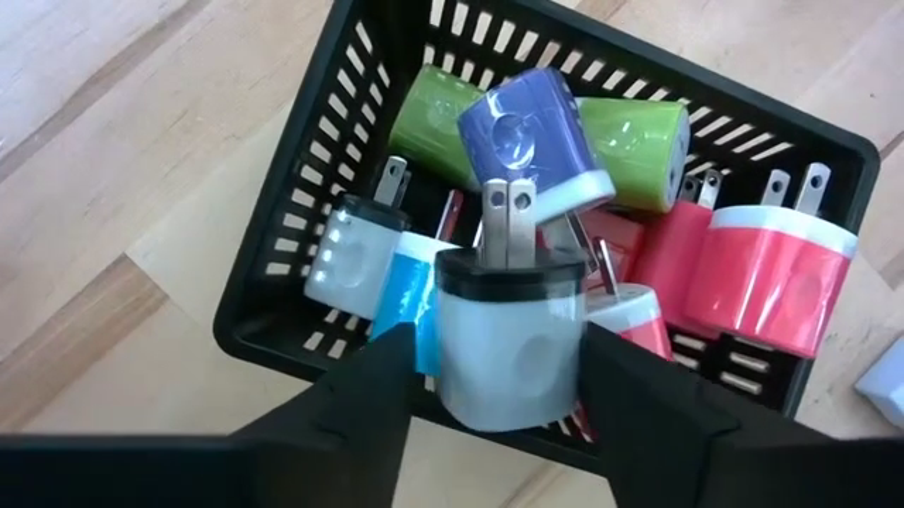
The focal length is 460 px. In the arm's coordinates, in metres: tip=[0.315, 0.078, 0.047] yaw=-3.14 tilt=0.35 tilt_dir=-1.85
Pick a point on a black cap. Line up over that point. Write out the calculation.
Black cap: at (547, 281)
Going straight down, the gripper lands at: (498, 338)
Offset right in the picture ≈ 0.006 m
Offset up in the picture ≈ 0.014 m
Picture right, in the arm's axes = (cos(yaw), sin(yaw)) = (cos(-3.14), sin(-3.14)) = (-1.000, -0.002)
Picture up, in the arm's axes = (-sin(yaw), cos(yaw)) = (0.002, -1.000)
Move = offset right × picture right + offset up × picture up = 0.006 × (-1.000, -0.002) + 0.014 × (0.002, -1.000) = (-0.006, -0.014) m
Goal = tip + move = (0.315, 0.078) + (-0.006, -0.014) = (0.309, 0.064) m
Distance to move = √((-0.006)² + (-0.014)²) = 0.015 m
Lined up already (within 0.02 m)? 0.015 < 0.02, so yes
